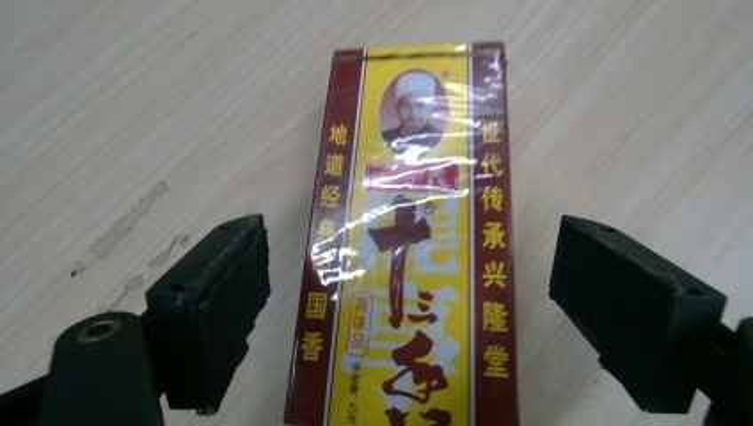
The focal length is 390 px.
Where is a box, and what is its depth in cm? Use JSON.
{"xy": [404, 361], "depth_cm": 9.8}
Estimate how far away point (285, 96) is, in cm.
16.6
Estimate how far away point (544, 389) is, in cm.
11.5
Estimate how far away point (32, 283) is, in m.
0.16
